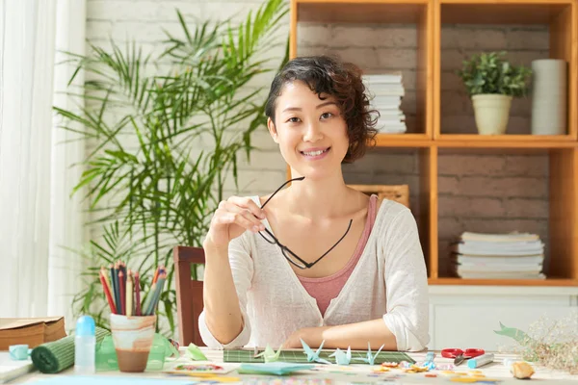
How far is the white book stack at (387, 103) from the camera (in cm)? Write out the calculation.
Edge pixels: (384, 74), (384, 133)
Actual span across the view ≈ 16.4 cm
Span in pixels = 133 - 74 = 59 px
Focal length ≈ 1280 px
Distance = focal length * actual span / span in pixels = 1280 * 16.4 / 59 = 355.8 cm
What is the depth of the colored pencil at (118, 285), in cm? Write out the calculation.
Edge pixels: (118, 262), (118, 314)
Actual span across the view ≈ 8.6 cm
Span in pixels = 314 - 262 = 52 px
Distance = focal length * actual span / span in pixels = 1280 * 8.6 / 52 = 211.7 cm
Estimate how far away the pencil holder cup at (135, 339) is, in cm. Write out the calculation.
Edge pixels: (132, 315), (132, 372)
Actual span across the view ≈ 9.4 cm
Span in pixels = 372 - 315 = 57 px
Distance = focal length * actual span / span in pixels = 1280 * 9.4 / 57 = 211.1 cm
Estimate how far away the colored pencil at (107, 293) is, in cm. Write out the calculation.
Edge pixels: (101, 269), (114, 313)
Actual span across the view ≈ 7.7 cm
Span in pixels = sqrt((114 - 101)^2 + (313 - 269)^2) = 46 px
Distance = focal length * actual span / span in pixels = 1280 * 7.7 / 46 = 214.3 cm
